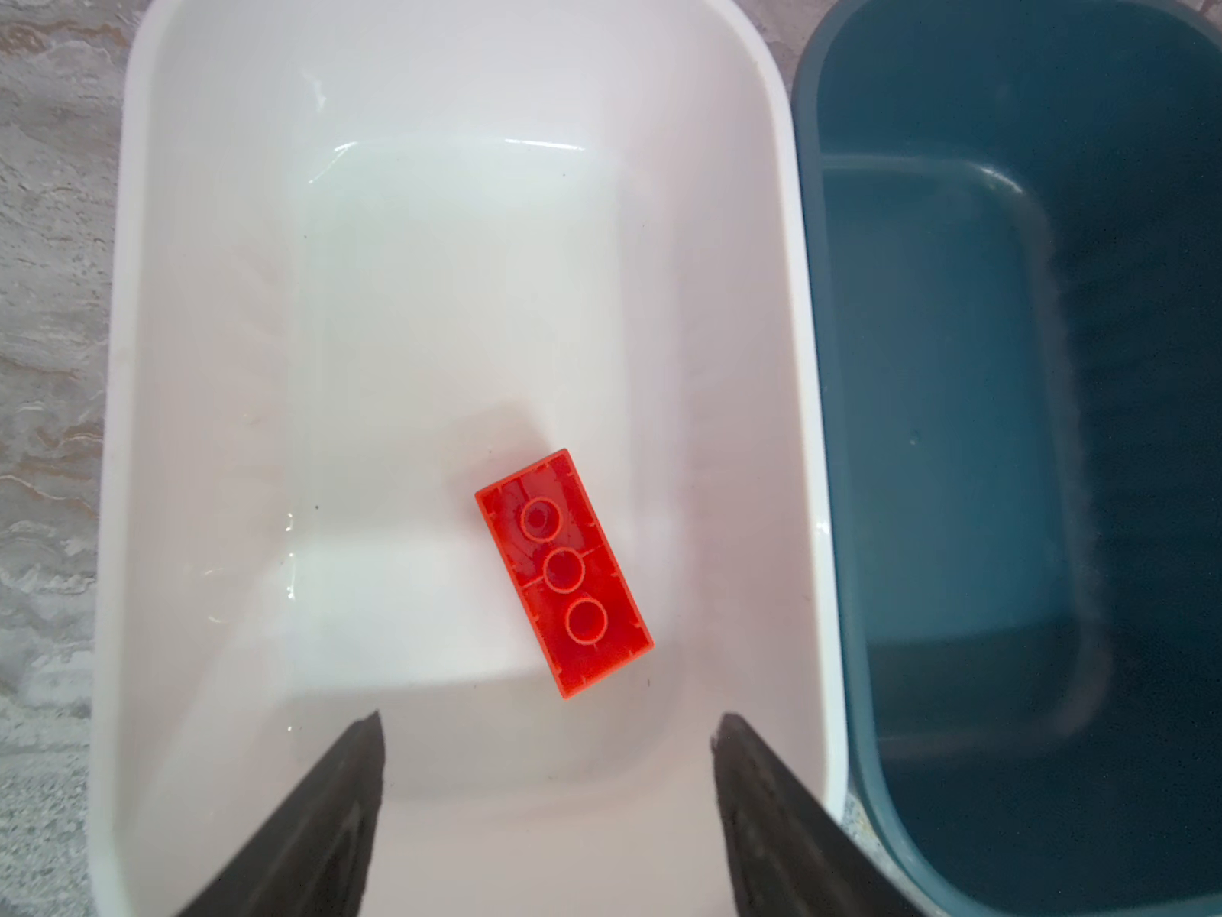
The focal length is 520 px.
Query: Across, is the small red lego at pixel (537, 510) bigger than 2.7 inches?
Result: No
Query: Give the 3D distance separating the small red lego at pixel (537, 510) and the teal tub at pixel (1041, 150). Tell me briefly.
Result: ~9.3 inches
Query: Quick one: the teal tub at pixel (1041, 150) or the small red lego at pixel (537, 510), which is farther out from the camera? Tell me briefly.
Result: The teal tub.
